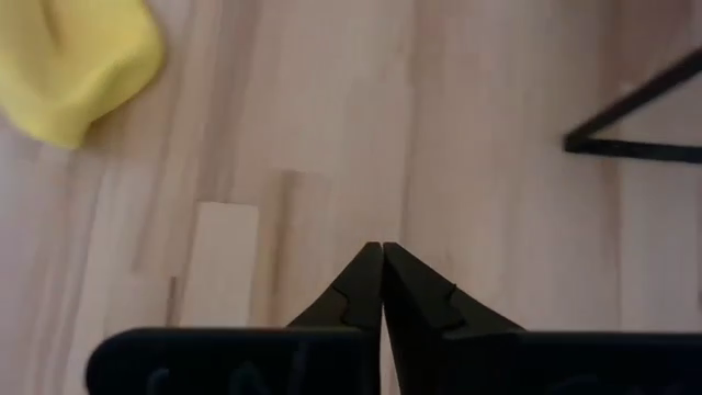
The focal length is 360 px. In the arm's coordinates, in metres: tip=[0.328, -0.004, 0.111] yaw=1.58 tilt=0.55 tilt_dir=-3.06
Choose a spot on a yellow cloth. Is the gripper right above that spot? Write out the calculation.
Yellow cloth: pixel (81, 45)
Where the gripper would land: (379, 269)
Error right in the image ~ -0.192 m
Error up in the image ~ 0.144 m
Image right, in the arm's axes = (cos(yaw), sin(yaw)) = (cos(1.58), sin(1.58)) = (-0.009, 1.000)
Image up, in the arm's axes = (-sin(yaw), cos(yaw)) = (-1.000, -0.009)
Move = error right * image right + error up * image up = -0.192 * (-0.009, 1.000) + 0.144 * (-1.000, -0.009) = (-0.142, -0.193) m
Target = tip + move = (0.328, -0.004) + (-0.142, -0.193) = (0.186, -0.197) m
Length of the move = sqrt((-0.142)**2 + (-0.193)**2) = 0.240 m
Lined up (within 0.02 m)? 0.240 >= 0.02, so no
